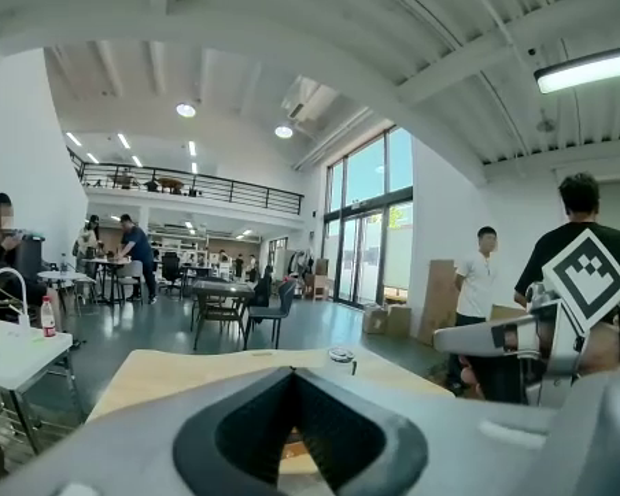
Q1. From the camera's point of view, is the spot at pixel [357, 171] more than 800 centimetres away?
A1. no

Q2. I need to know which is nearer the camera, the spot at pixel [335, 104] or the spot at pixel [242, 165].
A2. the spot at pixel [335, 104]

Q3. how far is the spot at pixel [269, 77] from the spot at pixel [102, 296] in real life
In cm, please. Spell it out.
A3. five hundred ninety-eight centimetres

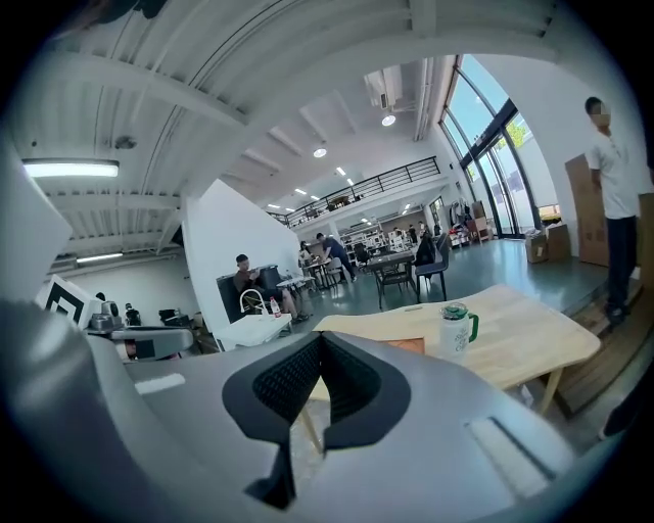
Q4. From the camera's point of view, is the spot at pixel [400, 242] more than 900 centimetres away?
A4. no

Q5. I need to know which is nearer the camera, the spot at pixel [234, 332] or the spot at pixel [326, 258].
A5. the spot at pixel [234, 332]

Q6. how far is the spot at pixel [282, 319] from the spot at pixel [400, 242] in real life
In cm, please. Spell it out.
A6. four hundred eleven centimetres

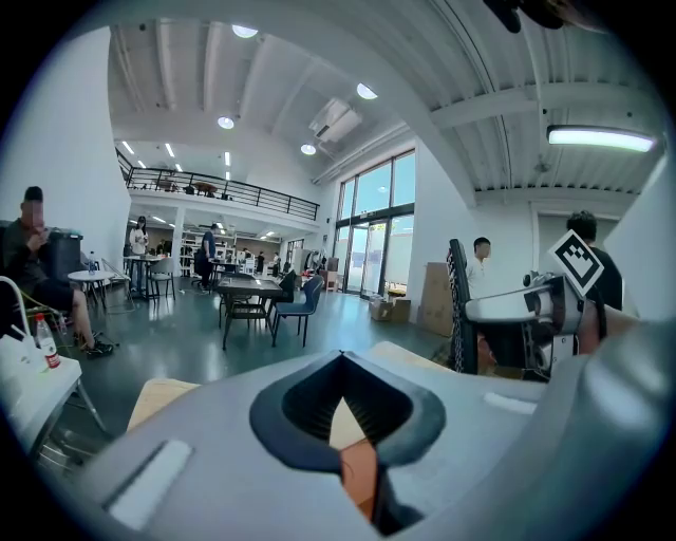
Q7. From the camera's point of view, is the spot at pixel [421, 133] more than 200 centimetres away?
A7. no

Q8. I need to know which is nearer the camera, the spot at pixel [372, 229] or the spot at pixel [339, 181].
A8. the spot at pixel [372, 229]

Q9. how far is the spot at pixel [421, 133] from the spot at pixel [339, 181] in real life
In cm, please. Spell it out.
A9. four hundred ninety-eight centimetres

